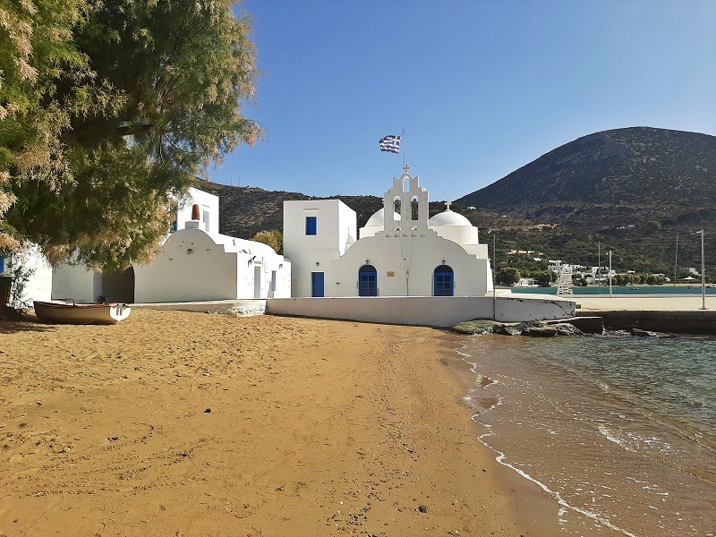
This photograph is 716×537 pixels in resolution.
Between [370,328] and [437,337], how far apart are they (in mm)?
2489

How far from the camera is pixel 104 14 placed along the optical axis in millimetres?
6906

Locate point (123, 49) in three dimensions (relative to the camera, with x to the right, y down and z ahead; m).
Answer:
(-3.52, -3.29, 7.07)

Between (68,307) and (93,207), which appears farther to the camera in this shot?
(68,307)

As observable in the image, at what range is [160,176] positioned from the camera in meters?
8.88

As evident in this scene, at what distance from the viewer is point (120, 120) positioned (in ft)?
24.2

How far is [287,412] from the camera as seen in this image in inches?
239

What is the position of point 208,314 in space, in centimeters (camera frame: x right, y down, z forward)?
(-512, 157, 1603)

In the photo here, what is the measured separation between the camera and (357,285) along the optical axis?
932 inches

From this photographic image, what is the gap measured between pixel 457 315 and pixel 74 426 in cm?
1694

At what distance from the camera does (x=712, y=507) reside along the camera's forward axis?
4227mm

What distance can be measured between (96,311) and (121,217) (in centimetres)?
370

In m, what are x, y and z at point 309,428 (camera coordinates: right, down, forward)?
(-0.58, 1.89, 5.55)

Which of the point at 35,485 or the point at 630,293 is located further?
the point at 630,293

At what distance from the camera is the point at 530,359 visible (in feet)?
41.4

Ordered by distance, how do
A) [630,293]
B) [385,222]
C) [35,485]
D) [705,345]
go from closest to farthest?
[35,485], [705,345], [385,222], [630,293]

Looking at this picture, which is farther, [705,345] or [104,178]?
[705,345]

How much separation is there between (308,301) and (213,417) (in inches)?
556

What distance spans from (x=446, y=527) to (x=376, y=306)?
1630 cm

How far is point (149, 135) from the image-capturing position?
8.49 meters

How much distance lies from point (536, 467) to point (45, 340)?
8856 millimetres

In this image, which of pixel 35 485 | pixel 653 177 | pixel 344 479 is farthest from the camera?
pixel 653 177

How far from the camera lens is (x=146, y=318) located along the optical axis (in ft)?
45.1
